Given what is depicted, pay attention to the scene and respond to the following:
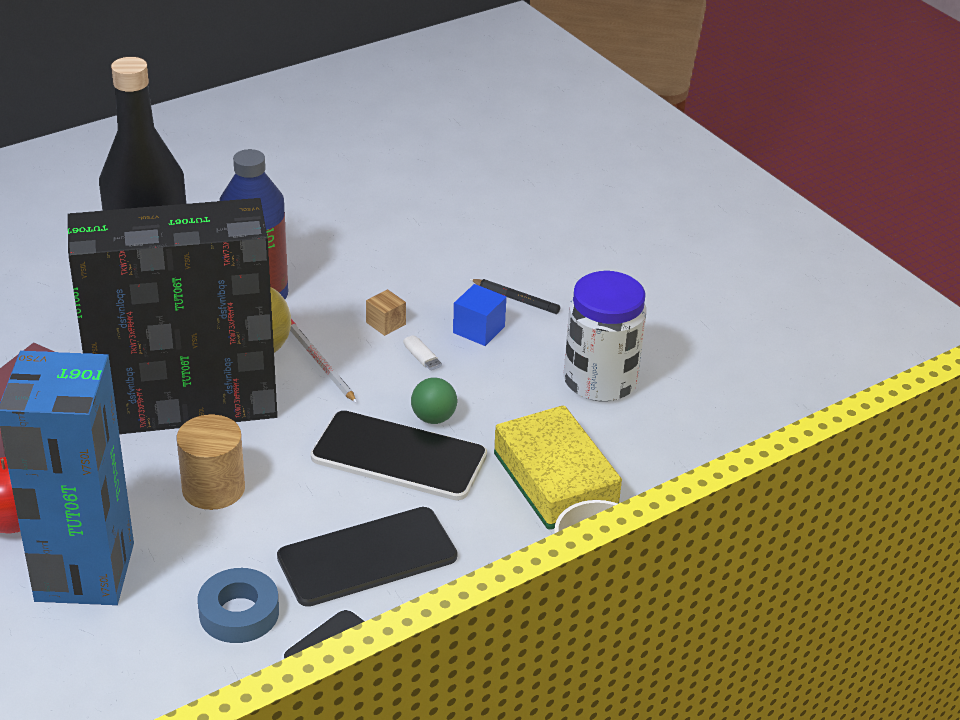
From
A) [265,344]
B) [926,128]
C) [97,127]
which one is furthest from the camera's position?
[926,128]

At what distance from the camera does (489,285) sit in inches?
66.91

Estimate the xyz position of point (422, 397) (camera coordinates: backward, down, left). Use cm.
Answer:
(-151.7, 3.4, 5.2)

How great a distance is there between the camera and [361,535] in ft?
4.648

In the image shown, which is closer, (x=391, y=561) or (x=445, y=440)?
(x=391, y=561)

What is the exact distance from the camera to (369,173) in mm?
1869

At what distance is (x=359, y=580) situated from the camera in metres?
1.376

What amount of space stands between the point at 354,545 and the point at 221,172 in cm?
61.0

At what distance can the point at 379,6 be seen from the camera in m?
2.077

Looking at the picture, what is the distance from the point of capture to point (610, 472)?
4.753 ft

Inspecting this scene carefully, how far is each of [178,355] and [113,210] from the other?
13.9 centimetres

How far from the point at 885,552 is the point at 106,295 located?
702 millimetres

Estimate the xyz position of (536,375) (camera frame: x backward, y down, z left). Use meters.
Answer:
(-1.603, 0.015, -0.054)

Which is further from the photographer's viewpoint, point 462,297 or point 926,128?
point 926,128

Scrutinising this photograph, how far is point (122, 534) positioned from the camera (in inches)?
53.61

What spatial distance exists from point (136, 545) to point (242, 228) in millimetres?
283

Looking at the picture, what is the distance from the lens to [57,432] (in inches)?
48.74
